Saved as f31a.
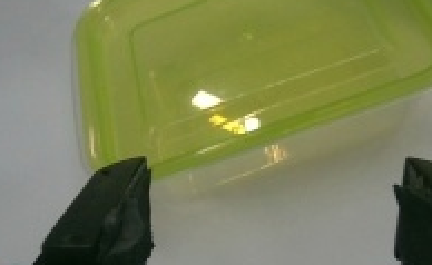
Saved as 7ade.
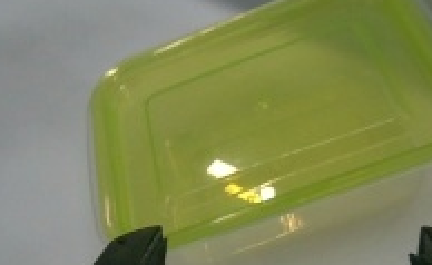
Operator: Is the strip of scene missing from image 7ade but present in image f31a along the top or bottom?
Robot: bottom
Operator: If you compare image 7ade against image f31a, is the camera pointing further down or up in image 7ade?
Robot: up
